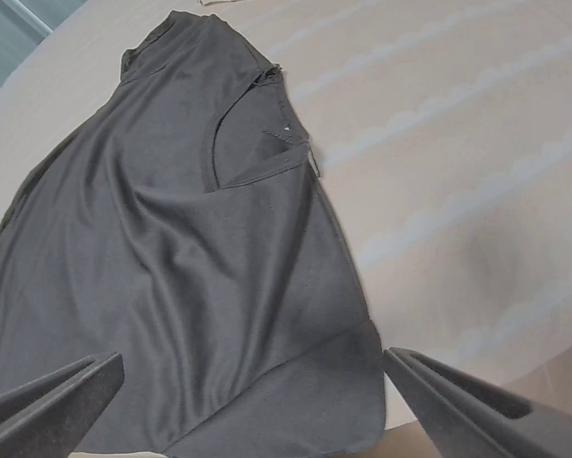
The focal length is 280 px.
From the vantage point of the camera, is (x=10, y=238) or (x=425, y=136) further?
(x=10, y=238)

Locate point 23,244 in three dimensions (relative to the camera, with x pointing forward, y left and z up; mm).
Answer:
(305, 374, -28)

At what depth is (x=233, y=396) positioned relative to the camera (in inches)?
6.68

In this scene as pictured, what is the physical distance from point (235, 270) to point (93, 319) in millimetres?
154

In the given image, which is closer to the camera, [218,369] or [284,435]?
[284,435]

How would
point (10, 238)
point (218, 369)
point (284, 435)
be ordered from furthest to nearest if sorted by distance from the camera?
point (10, 238), point (218, 369), point (284, 435)

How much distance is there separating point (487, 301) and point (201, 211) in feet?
0.668

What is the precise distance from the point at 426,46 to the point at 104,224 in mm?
357

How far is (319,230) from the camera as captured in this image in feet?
0.631

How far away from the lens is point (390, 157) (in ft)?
0.646

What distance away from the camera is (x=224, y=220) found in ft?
0.673

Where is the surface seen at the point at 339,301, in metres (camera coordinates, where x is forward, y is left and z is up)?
(0.173, -0.033, -0.044)

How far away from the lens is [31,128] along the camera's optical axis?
45.4 centimetres

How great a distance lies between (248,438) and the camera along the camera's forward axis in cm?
16.2

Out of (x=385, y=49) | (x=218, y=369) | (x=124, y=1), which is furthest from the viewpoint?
(x=124, y=1)

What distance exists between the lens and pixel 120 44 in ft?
1.397

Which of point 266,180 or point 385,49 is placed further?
point 385,49

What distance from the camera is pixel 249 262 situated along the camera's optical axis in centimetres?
19.5

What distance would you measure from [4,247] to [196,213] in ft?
1.312

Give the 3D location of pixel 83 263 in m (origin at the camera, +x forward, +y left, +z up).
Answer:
(0.249, 0.208, -0.039)

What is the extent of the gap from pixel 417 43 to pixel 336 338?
254 mm

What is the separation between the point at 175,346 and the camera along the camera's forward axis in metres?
0.189

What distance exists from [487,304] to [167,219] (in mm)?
241
